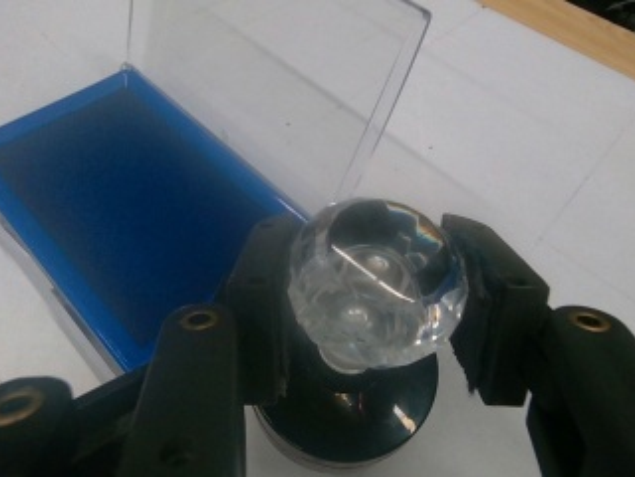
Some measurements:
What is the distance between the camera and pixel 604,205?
20.4 cm.
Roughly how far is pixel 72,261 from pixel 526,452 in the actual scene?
17.2 cm.
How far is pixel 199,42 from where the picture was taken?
25.6 cm.
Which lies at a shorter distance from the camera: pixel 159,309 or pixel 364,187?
Pixel 159,309.
